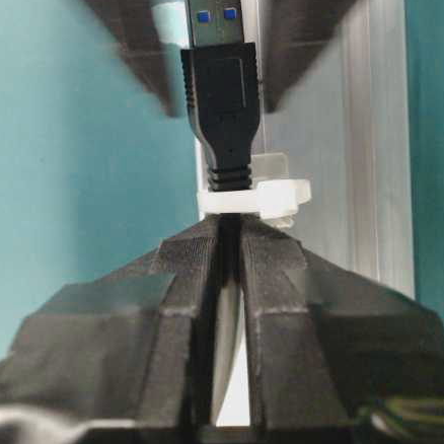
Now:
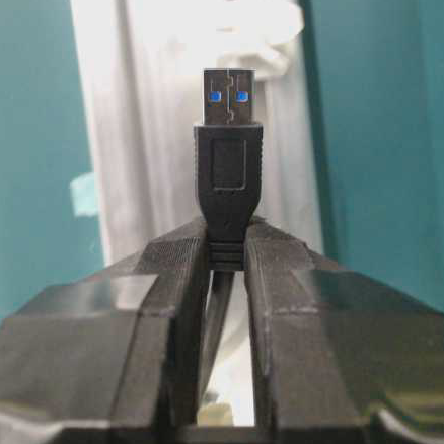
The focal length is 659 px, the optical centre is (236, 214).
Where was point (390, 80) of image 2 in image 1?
out of view
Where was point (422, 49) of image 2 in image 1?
out of view
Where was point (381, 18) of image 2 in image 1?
out of view
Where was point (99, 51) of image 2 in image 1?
out of view
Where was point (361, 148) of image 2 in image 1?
out of view
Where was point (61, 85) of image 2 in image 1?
out of view
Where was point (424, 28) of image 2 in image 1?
out of view
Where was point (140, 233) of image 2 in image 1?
hidden
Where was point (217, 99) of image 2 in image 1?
moved
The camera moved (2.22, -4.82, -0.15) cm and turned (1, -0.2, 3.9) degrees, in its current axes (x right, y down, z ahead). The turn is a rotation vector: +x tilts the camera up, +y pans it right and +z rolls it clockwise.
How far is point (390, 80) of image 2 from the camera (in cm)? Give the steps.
In image 1: out of view, so can't triangulate
Depth ≈ 20.6 cm
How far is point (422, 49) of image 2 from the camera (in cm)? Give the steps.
In image 1: out of view, so can't triangulate
Depth ≈ 20.6 cm
